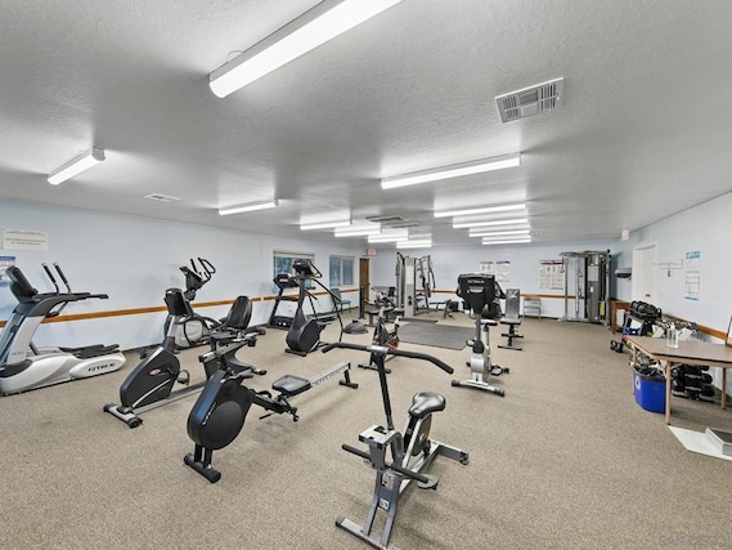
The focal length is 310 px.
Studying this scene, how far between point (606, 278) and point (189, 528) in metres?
10.9

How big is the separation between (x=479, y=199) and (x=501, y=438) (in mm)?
2984

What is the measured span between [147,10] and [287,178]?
2224 millimetres

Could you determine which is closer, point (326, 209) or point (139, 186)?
point (139, 186)

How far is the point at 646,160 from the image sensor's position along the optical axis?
2952mm

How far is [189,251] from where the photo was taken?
21.1 ft

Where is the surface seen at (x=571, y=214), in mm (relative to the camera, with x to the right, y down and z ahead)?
(3579, -1060, 5623)

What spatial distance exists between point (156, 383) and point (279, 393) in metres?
1.38

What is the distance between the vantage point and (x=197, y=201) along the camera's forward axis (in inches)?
175

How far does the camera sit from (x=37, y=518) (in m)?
1.78

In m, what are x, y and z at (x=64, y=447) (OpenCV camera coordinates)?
(-2.59, 1.48, 2.50)

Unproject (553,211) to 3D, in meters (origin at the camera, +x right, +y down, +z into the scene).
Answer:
(3.10, -1.05, 5.33)

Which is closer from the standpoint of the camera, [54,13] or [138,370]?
[54,13]

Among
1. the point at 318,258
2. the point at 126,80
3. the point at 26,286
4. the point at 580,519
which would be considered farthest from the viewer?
the point at 318,258

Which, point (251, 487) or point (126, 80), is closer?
point (126, 80)

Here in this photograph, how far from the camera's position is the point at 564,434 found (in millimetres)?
2977

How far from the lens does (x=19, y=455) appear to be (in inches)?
93.2

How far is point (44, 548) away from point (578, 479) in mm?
3398

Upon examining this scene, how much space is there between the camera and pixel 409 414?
220 cm

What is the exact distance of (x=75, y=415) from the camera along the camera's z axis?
10.0 feet

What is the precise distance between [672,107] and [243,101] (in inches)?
103

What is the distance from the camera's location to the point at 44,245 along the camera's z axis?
4.44 m

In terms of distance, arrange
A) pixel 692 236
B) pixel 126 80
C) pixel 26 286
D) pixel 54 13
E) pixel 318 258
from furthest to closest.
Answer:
pixel 318 258
pixel 692 236
pixel 26 286
pixel 126 80
pixel 54 13
